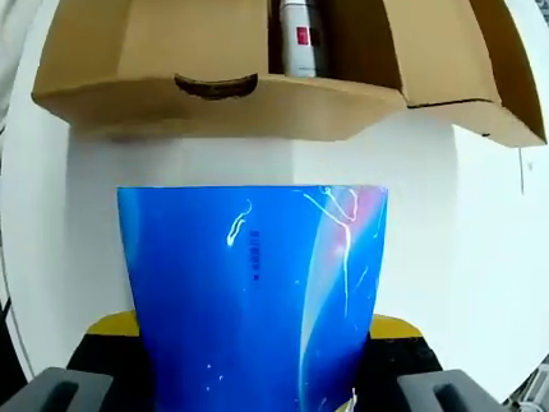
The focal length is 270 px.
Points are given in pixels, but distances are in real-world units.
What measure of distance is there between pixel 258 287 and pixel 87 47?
14.5 centimetres

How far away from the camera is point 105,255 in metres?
0.16

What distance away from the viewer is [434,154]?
0.20 metres

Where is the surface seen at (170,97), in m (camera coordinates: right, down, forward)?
(-0.039, -0.042, 0.091)

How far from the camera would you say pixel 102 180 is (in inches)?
6.13

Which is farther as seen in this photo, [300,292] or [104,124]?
[104,124]

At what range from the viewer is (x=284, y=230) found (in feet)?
0.26

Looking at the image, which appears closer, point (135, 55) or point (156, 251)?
point (156, 251)

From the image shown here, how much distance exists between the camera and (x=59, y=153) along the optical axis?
14.7 centimetres

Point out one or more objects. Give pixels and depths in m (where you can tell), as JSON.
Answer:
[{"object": "blue tissue pack", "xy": [252, 324], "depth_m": 0.074}, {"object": "open cardboard box", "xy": [197, 105], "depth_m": 0.101}, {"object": "white table", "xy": [479, 254]}]

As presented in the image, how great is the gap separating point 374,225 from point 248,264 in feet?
0.14

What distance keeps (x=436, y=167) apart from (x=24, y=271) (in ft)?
1.18

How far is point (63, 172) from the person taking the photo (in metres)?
0.15

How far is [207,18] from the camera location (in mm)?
161

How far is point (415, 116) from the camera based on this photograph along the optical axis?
20.0 centimetres

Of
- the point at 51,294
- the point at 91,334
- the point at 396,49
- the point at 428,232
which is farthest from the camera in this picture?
the point at 428,232

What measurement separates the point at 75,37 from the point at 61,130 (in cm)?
9.1

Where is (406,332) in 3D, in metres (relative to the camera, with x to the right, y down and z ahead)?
(0.050, 0.047, 0.083)
